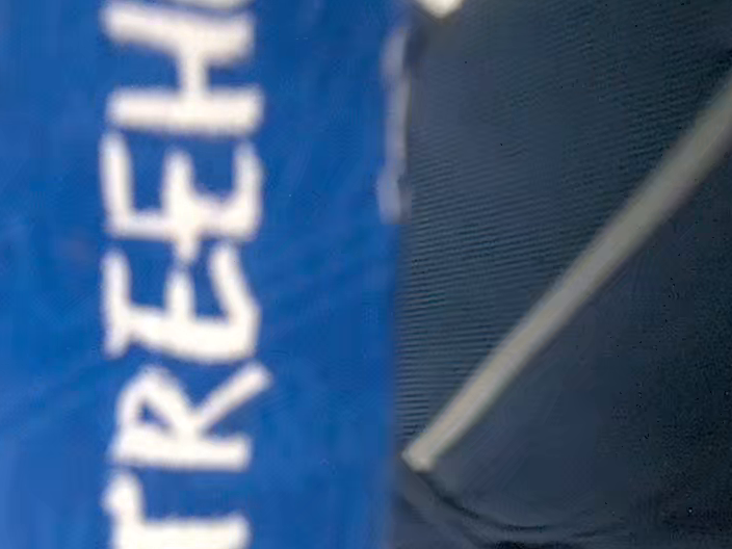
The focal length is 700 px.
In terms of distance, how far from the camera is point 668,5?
0.814 ft

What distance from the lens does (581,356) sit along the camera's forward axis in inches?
9.36

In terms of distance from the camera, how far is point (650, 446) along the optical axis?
0.729 feet

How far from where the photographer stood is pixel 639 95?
24.6 centimetres

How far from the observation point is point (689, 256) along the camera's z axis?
0.751 ft

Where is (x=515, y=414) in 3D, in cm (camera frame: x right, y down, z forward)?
(4.4, 4.3, 24.4)

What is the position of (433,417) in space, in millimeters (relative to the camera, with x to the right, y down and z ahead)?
(21, 48, 262)

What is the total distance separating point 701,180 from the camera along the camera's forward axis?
232 mm

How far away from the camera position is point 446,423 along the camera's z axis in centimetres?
25.9

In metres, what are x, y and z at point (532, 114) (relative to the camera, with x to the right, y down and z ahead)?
(0.050, -0.048, 0.266)

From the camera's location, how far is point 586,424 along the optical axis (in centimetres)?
23.2

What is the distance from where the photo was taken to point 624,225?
0.788ft
